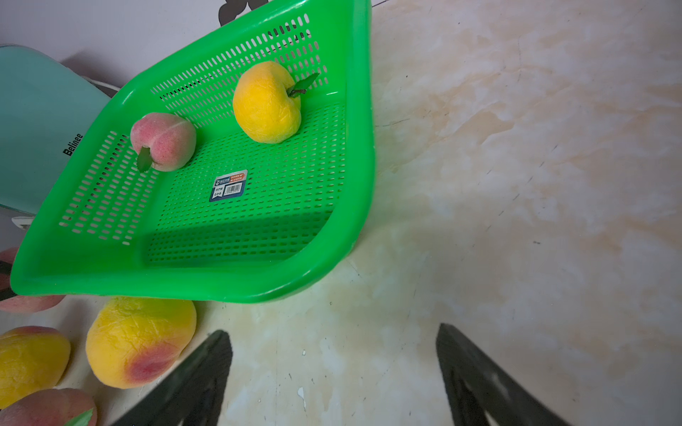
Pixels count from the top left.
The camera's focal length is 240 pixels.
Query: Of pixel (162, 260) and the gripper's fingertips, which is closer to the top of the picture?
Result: Pixel (162, 260) is nearer the top of the picture than the gripper's fingertips.
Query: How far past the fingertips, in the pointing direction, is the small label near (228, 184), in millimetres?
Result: 219 millimetres in the pointing direction.
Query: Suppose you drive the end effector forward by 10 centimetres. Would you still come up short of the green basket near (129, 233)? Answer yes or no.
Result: yes
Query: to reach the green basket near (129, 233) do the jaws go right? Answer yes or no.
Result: no
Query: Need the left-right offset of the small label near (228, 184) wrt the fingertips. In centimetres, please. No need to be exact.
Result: It's 14 centimetres left.
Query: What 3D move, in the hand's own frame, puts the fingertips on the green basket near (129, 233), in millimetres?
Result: It's 271 millimetres left, 81 millimetres down and 201 millimetres forward.
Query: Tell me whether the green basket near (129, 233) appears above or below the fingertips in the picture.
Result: In the picture, the green basket near (129, 233) is above the fingertips.
